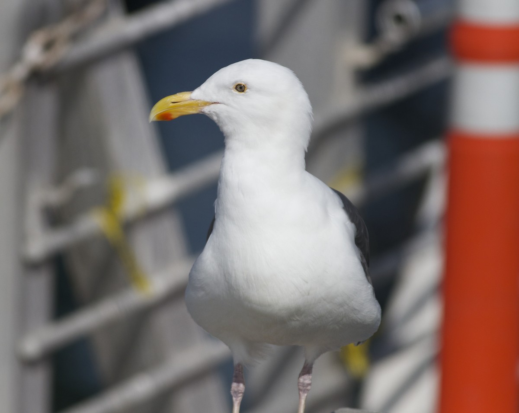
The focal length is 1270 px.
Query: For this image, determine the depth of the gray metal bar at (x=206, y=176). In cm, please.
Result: Roughly 188.4 centimetres.
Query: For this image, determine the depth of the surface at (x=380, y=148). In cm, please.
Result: Roughly 252.1 centimetres.
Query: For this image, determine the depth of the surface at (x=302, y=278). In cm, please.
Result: Roughly 100.6 centimetres.
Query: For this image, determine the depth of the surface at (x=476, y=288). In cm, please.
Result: Roughly 166.0 centimetres.
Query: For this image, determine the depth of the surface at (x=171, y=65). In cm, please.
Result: Roughly 243.8 centimetres.
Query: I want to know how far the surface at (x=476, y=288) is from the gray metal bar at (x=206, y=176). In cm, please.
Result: Close to 45.3 centimetres.
